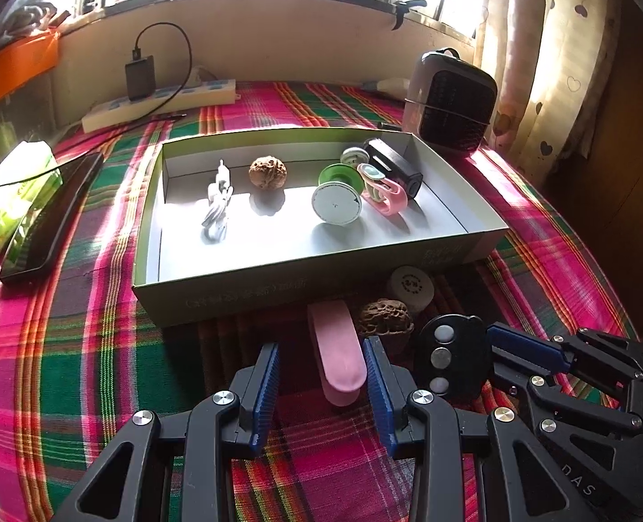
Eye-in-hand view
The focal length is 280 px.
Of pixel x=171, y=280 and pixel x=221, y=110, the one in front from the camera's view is pixel x=171, y=280.
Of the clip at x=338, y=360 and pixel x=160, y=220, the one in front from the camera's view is the clip at x=338, y=360.
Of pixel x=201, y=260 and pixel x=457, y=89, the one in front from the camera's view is pixel x=201, y=260.
